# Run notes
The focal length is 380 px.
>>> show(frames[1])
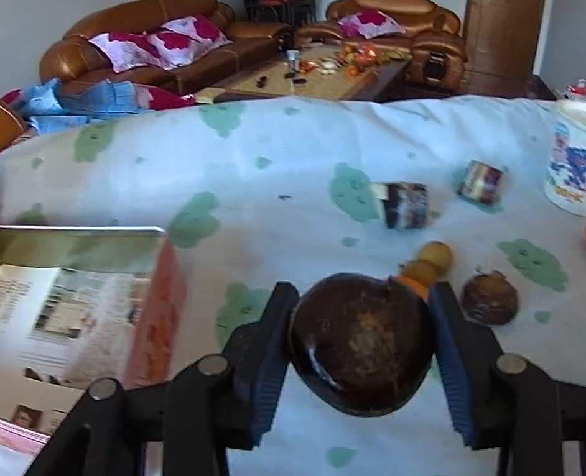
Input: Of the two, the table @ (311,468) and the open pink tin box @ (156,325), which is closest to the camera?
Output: table
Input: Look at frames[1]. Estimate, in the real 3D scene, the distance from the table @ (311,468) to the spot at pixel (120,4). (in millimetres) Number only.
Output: 3090
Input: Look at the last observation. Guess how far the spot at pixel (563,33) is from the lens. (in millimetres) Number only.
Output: 2550
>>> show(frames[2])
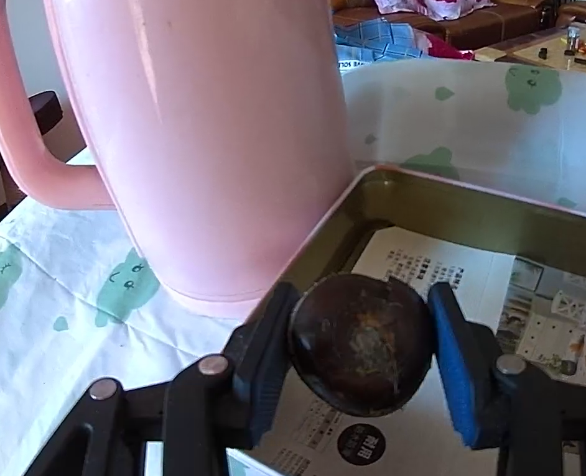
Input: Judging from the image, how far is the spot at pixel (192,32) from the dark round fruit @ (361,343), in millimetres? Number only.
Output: 111
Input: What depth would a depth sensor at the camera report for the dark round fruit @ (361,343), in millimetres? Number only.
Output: 95
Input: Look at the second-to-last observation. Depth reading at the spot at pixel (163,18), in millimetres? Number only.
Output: 2521
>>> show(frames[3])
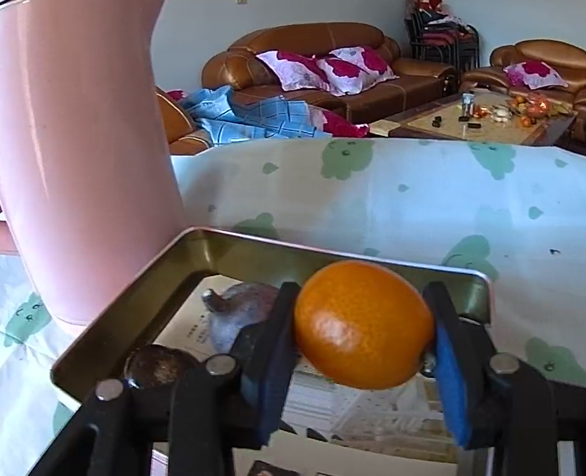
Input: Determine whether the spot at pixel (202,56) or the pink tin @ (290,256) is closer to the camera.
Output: pink tin @ (290,256)
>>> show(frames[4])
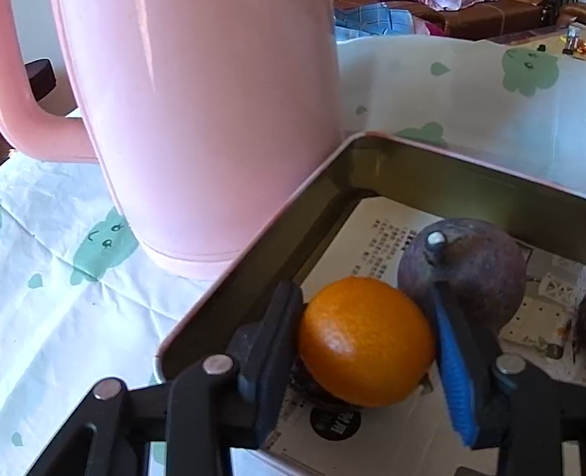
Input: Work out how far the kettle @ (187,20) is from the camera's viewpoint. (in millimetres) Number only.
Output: 113
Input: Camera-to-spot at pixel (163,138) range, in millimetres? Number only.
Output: 145
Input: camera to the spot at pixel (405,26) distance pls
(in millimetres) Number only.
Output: 1186
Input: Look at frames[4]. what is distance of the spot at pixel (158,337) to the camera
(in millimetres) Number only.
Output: 170
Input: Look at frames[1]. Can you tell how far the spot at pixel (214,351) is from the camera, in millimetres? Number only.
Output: 219
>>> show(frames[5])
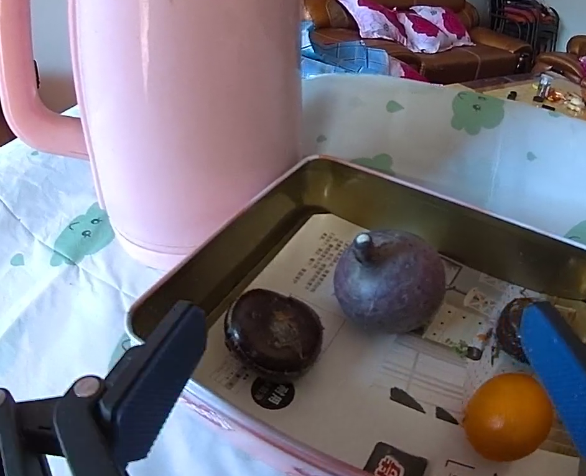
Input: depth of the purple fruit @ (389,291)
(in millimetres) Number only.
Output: 152
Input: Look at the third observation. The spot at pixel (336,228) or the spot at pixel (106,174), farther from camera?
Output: spot at pixel (336,228)
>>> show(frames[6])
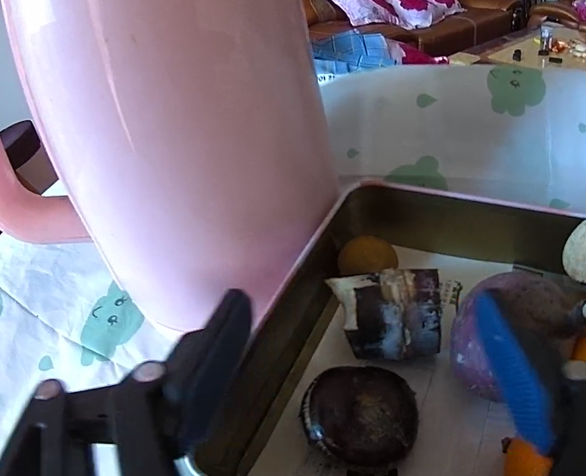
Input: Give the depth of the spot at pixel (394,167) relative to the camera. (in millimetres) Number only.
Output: 242
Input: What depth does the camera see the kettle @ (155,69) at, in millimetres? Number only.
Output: 108
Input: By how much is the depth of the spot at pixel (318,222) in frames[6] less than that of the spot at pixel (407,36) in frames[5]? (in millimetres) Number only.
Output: 1923
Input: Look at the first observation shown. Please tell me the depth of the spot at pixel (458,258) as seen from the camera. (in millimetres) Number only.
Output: 270
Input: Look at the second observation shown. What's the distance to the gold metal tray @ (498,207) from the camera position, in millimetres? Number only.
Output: 164
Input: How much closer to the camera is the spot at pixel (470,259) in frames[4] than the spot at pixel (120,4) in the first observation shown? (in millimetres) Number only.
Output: 2144
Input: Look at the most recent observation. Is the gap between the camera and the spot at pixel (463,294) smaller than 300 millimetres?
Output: yes
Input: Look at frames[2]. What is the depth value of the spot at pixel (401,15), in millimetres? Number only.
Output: 1736
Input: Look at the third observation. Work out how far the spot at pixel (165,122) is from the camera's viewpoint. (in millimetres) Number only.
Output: 1099
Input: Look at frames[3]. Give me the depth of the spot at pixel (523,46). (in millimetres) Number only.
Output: 2895
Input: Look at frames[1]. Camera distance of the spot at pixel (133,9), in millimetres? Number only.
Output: 2322
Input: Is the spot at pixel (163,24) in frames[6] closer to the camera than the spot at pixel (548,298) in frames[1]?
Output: yes
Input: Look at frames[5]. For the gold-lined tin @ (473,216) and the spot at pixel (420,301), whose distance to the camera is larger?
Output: gold-lined tin @ (473,216)
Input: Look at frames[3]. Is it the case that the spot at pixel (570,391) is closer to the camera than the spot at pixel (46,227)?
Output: yes
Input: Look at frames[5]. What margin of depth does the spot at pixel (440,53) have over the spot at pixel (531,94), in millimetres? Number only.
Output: 708
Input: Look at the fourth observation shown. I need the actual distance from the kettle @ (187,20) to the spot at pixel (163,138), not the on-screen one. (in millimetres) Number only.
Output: 49
